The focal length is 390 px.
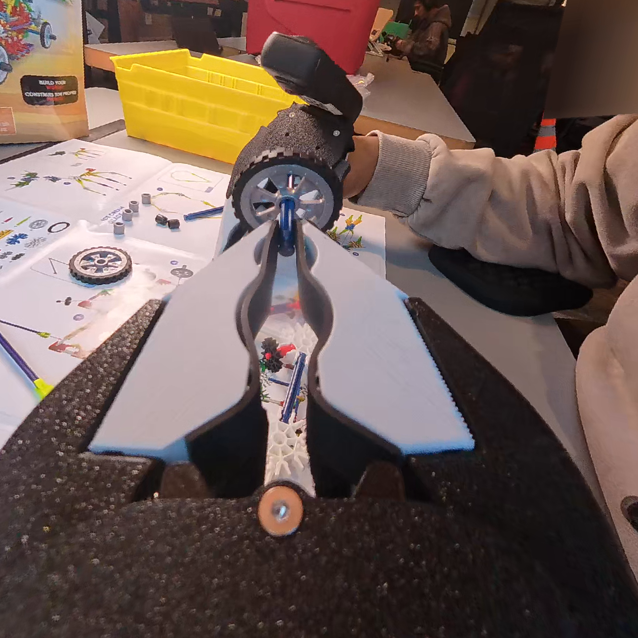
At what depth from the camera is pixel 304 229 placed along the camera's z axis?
0.125 metres

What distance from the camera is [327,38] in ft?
2.893

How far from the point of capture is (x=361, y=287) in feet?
0.332

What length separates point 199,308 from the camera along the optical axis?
92 millimetres

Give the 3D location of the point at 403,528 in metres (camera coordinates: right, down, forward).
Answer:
(0.010, 0.026, 0.056)

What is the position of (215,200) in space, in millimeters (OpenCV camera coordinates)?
(-123, -142, 424)

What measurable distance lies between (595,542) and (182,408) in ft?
0.212

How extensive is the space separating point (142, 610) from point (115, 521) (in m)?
0.011

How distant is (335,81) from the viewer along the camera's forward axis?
261 millimetres

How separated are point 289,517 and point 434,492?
0.074 feet

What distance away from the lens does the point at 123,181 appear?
405 mm

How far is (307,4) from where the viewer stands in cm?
83.7

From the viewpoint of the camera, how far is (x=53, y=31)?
1.248 ft

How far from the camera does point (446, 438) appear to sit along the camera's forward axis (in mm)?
71

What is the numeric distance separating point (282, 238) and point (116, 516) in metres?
0.101

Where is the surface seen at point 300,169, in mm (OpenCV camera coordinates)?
(-11, -82, 198)

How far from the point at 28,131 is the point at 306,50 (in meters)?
0.405
